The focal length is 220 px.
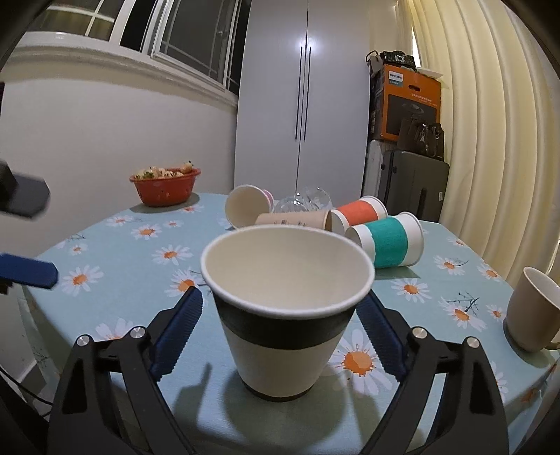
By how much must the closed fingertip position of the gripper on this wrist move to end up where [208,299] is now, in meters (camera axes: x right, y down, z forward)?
(-0.067, 0.027, 0.063)

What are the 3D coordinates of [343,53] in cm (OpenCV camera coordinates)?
(50.9, -139.1, 117.6)

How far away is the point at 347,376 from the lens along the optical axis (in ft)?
0.396

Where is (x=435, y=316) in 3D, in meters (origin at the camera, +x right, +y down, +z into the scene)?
(0.167, 0.089, 0.169)

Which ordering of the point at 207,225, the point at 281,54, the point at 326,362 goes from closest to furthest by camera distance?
the point at 326,362 → the point at 207,225 → the point at 281,54

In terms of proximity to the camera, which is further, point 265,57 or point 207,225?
point 265,57

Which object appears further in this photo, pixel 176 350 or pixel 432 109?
pixel 432 109

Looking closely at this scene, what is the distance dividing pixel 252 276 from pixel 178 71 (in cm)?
111.5

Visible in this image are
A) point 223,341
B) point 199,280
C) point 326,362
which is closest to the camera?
point 326,362

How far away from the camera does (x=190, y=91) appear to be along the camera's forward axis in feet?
3.003

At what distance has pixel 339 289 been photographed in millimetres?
105

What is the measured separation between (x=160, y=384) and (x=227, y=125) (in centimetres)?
167.2

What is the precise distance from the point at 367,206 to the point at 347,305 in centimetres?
28.2

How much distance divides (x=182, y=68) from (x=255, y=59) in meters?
0.838

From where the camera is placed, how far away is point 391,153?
3.556ft

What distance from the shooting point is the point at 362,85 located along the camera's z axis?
4.135 ft

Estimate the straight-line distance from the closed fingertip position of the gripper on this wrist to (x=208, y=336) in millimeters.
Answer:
74

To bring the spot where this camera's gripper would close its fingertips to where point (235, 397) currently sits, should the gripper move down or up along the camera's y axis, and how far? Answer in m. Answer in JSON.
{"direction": "down", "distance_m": 0.066}

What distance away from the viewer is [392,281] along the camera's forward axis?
0.234 metres

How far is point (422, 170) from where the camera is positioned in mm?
953

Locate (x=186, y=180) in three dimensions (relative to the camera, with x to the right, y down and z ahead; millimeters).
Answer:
(-207, -118, 448)

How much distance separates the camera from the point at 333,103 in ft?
4.475

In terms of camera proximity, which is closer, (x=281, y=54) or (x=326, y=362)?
(x=326, y=362)

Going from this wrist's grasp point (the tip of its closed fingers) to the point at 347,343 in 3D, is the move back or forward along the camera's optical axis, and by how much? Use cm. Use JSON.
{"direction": "forward", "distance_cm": 2.1}

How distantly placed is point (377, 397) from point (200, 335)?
14.1 centimetres

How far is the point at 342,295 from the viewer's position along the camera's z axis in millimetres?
101

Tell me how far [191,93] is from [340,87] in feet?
3.522
